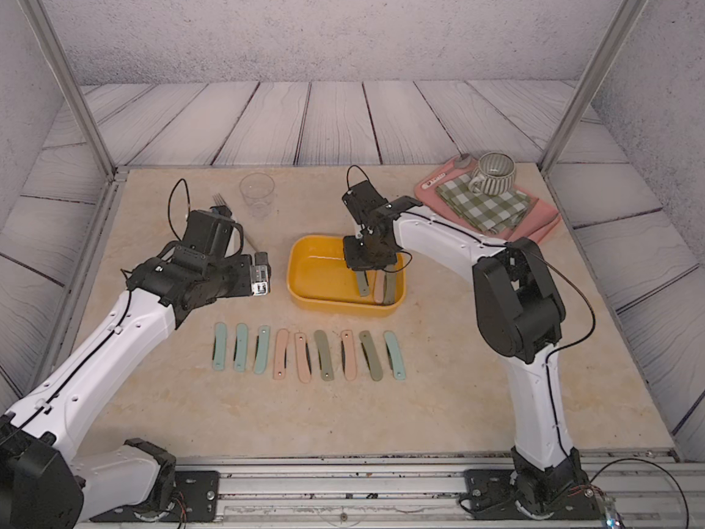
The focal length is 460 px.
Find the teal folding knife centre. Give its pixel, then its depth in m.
(394, 358), 0.892 m
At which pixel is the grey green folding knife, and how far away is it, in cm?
(371, 356), 90.3 cm
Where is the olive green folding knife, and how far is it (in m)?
(325, 364), 0.890 m
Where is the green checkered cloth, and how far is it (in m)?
(493, 214), 1.120 m
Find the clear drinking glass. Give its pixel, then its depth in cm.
(258, 199), 114.7 cm
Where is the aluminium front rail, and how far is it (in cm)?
(280, 501), 74.9 cm
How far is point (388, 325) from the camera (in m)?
0.948
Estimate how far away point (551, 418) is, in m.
0.613
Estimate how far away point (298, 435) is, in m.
0.816
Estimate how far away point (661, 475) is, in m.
0.770
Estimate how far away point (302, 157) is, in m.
1.250
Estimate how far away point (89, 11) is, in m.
0.947
